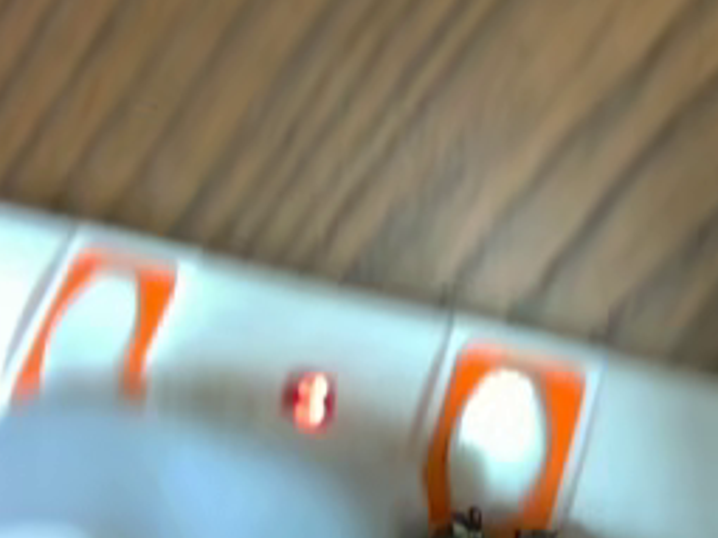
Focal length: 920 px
(1) Which of these two is further from the camera: the point at (223,530), the point at (260,311)? Reply in plain English.
Solution: My answer is the point at (260,311).
(2) What distance separates the point at (260,415) from the camera? Reply in plain English.
Solution: Approximately 11 cm.
(3) Looking at this photo, would you say the point at (119,443) is nearer to the camera than the point at (544,345)? (Y/N)
Solution: Y.
(4) Tell me the distance from the viewpoint to the point at (668,69). Reply in plain English.
Solution: I'd estimate 12 cm.
